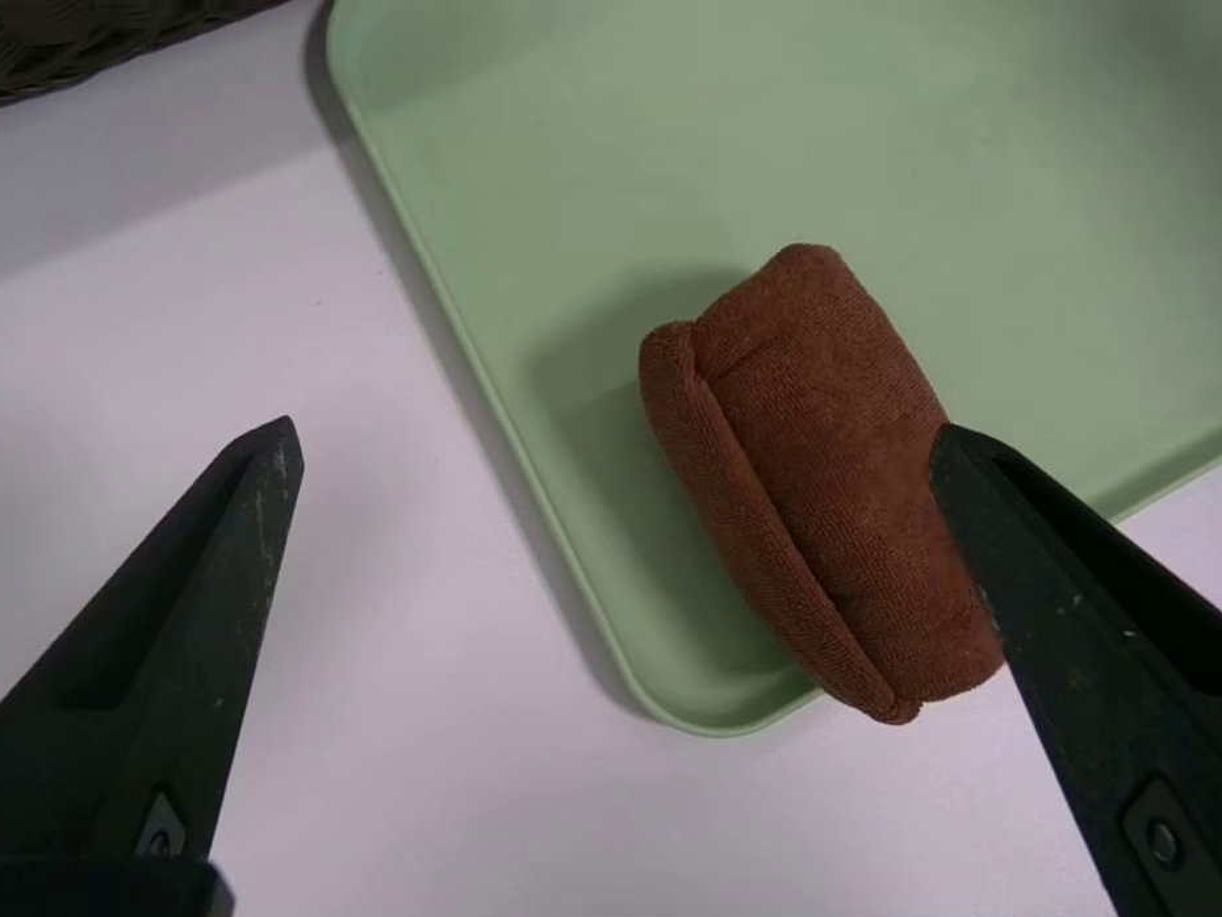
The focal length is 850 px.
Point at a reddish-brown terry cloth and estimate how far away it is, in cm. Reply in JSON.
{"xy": [792, 409], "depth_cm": 21.8}
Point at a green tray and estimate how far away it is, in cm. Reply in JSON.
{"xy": [1084, 172], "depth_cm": 31.1}
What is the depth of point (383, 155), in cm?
27.4
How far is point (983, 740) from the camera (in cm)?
28.3
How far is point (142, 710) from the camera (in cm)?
7.4
